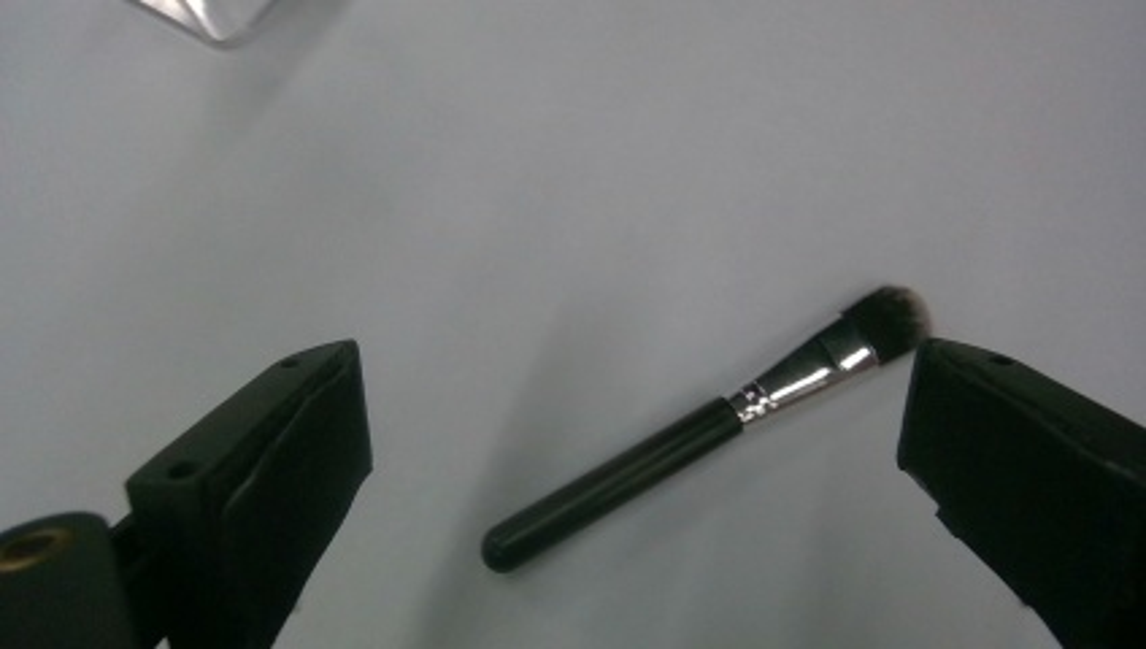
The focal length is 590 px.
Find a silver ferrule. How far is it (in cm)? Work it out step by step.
Location: (833, 358)
Opposite edges: (729, 401), (864, 339)
Size in the image = sqrt((864 - 729)^2 + (401 - 339)^2) = 149 px
True size ≈ 4.4 cm
Depth = focal length * true size / size in the image = 590 * 4.4 / 149 = 17.4 cm
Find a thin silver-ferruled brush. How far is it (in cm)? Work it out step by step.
Location: (882, 328)
Opposite edges: (483, 545), (923, 304)
Size in the image = sqrt((923 - 483)^2 + (545 - 304)^2) = 502 px
True size ≈ 14.4 cm
Depth = focal length * true size / size in the image = 590 * 14.4 / 502 = 16.9 cm
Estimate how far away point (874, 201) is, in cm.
19.0
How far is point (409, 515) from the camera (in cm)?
15.7
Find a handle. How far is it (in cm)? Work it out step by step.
Location: (606, 488)
Opposite edges: (486, 558), (733, 413)
Size in the image = sqrt((733 - 486)^2 + (558 - 413)^2) = 286 px
True size ≈ 7.4 cm
Depth = focal length * true size / size in the image = 590 * 7.4 / 286 = 15.3 cm
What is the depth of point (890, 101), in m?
0.202
